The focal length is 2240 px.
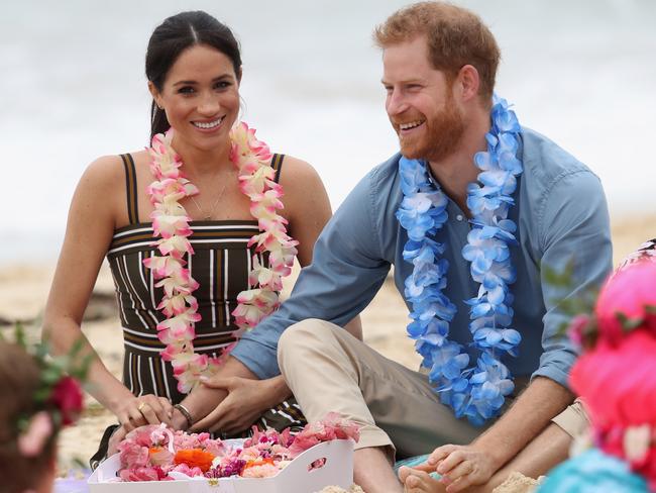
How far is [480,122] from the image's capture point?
7164 mm

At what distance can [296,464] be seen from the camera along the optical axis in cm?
598

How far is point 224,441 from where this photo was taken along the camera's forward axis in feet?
22.5

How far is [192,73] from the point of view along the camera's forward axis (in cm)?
782

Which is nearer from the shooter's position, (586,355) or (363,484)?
(586,355)

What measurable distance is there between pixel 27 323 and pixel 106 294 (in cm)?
1767

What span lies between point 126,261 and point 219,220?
36 cm

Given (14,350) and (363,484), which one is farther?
(363,484)

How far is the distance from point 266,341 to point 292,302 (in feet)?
0.60

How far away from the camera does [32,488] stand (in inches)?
112

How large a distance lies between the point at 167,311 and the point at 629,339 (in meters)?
5.19

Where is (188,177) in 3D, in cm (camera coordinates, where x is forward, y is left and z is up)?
(812, 51, 25)

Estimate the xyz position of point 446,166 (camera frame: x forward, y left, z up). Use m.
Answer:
(7.18, -0.38, 0.26)

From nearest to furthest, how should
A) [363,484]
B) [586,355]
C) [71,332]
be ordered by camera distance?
[586,355]
[363,484]
[71,332]

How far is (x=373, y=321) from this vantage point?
2053 cm

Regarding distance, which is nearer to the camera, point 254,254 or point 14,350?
point 14,350

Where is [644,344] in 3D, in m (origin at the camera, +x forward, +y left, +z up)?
(2.61, -0.37, -0.11)

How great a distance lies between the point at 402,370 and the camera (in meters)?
7.35

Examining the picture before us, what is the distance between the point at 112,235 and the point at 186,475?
201 centimetres

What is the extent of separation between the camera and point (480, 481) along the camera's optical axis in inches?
236

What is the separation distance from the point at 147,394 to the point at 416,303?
114 cm

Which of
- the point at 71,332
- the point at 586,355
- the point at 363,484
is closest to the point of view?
the point at 586,355

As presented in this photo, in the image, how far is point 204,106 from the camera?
7762 millimetres
